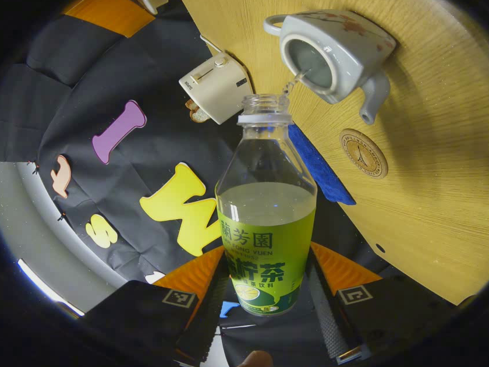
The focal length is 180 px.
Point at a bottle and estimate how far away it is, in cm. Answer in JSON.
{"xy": [265, 189], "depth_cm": 8.5}
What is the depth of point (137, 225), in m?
0.610
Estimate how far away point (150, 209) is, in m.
0.599
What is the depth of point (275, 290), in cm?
9.4
